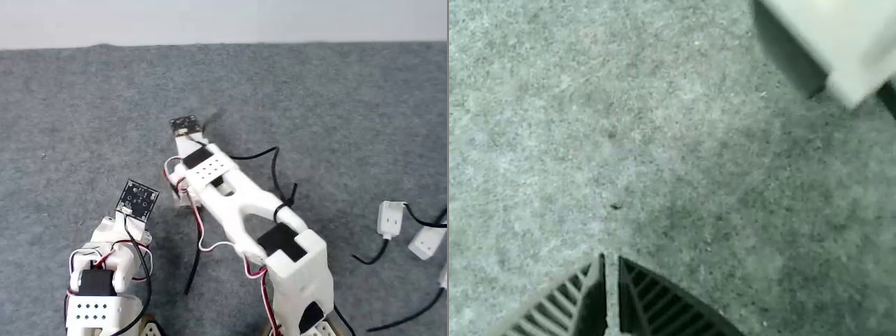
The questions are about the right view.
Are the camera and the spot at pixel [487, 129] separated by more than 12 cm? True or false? True
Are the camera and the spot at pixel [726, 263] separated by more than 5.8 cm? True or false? True
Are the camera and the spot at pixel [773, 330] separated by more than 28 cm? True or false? False
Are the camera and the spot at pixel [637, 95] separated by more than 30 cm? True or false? False
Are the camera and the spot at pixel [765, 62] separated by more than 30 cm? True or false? False
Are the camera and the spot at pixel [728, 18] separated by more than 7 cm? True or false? True
